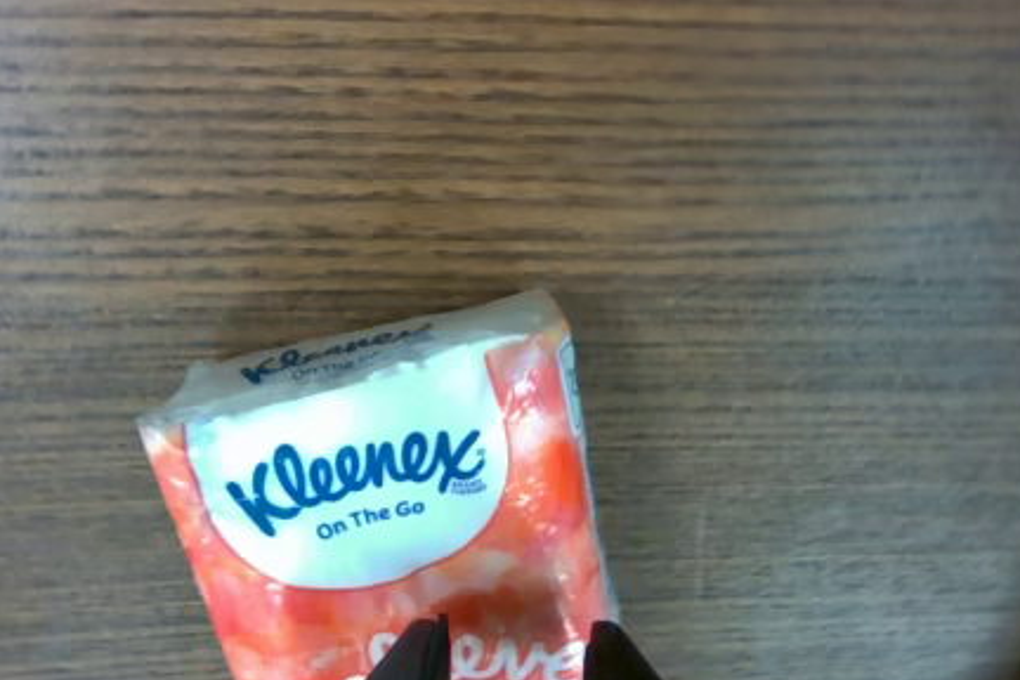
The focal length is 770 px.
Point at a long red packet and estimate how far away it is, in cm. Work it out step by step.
Pixel: (369, 452)
Edges: (213, 621), (596, 537)
Size in the image = sqrt((596 - 213)**2 + (621 - 537)**2) = 392 px
Physical size ~ 5.0 cm
Distance from the camera = focal length * physical size / size in the image = 770 * 5.0 / 392 = 9.8 cm
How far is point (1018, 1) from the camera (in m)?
0.113
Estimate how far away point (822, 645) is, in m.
0.143
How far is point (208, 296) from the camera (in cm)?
11.0
